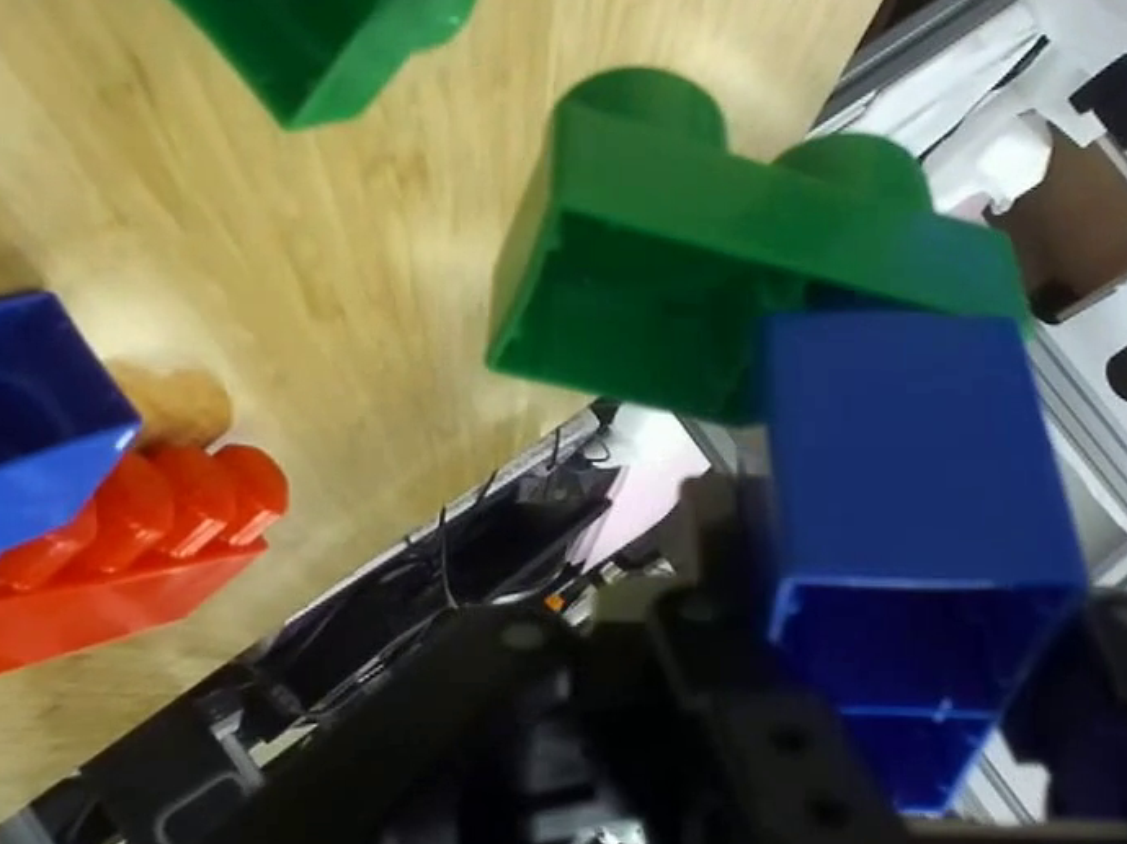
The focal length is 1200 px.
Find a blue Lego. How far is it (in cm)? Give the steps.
Position in the image: (928, 449)
Endpoints: (774, 563), (1082, 558)
Apparent size = √((1082 - 774)² + (563 - 558)²) = 308 px
Real size ≈ 3.4 cm
Depth = focal length × real size / apparent size = 1200 × 3.4 / 308 = 13.2 cm
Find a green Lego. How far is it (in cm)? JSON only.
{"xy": [786, 230], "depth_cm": 15.1}
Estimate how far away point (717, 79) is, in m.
0.36
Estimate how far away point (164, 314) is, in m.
0.26
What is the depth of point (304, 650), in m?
0.89
